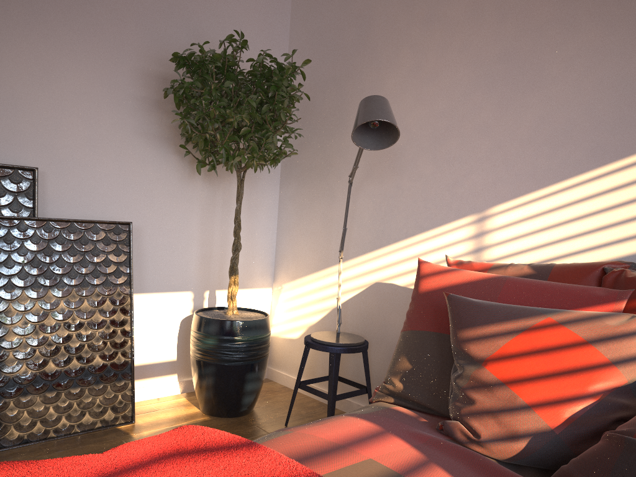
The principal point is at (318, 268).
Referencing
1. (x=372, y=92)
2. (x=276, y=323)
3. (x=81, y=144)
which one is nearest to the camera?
(x=81, y=144)

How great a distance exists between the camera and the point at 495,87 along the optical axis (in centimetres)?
247

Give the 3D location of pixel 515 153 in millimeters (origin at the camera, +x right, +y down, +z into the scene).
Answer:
(865, -506, 2404)

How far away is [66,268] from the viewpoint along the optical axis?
259 centimetres

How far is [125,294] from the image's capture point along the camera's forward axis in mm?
2777

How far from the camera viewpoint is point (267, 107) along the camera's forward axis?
2.75 metres

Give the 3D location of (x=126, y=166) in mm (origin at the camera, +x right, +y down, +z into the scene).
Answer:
(-1015, -540, 2912)

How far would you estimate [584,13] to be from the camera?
2185mm

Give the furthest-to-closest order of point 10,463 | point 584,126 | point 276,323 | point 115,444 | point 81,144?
point 276,323 → point 81,144 → point 115,444 → point 584,126 → point 10,463

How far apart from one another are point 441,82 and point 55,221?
1.95 meters

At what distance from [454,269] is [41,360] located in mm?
1873

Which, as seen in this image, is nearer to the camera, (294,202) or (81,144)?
(81,144)

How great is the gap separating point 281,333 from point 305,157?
115 centimetres

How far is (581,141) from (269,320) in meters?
1.75

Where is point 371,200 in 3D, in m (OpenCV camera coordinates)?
(0.29, -0.38, 3.03)

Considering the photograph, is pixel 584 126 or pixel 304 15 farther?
pixel 304 15

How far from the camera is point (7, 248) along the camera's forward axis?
2.42m

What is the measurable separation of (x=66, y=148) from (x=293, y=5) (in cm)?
172

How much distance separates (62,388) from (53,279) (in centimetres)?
51

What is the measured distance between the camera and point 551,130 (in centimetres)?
229

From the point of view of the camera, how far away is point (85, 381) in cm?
264

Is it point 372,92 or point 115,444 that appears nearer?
point 115,444

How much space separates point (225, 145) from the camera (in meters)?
2.73
